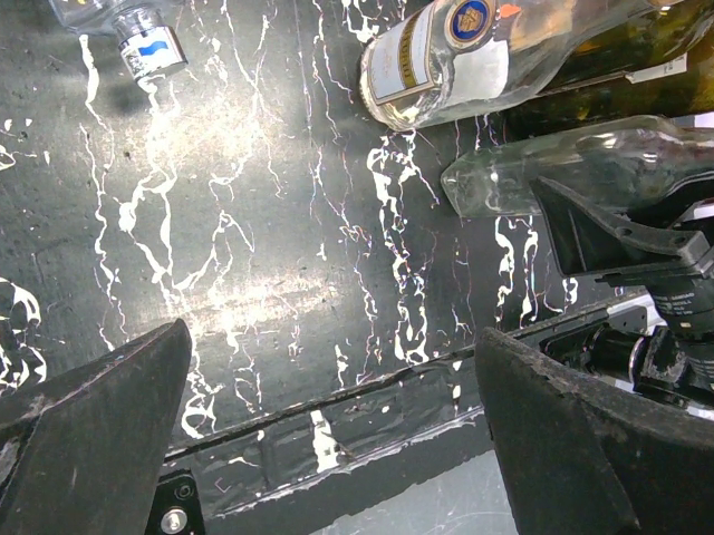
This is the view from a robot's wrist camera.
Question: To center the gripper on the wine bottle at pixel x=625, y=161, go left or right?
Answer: Right.

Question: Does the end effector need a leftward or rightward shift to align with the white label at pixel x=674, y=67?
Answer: Right.

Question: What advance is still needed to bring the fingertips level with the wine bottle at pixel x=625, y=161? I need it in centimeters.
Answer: 18.1 centimeters.

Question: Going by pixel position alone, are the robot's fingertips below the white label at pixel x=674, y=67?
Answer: Yes.

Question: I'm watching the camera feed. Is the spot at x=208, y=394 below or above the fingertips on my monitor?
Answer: Below.

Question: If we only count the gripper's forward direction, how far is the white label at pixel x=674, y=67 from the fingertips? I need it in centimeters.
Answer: 26.3 centimeters.

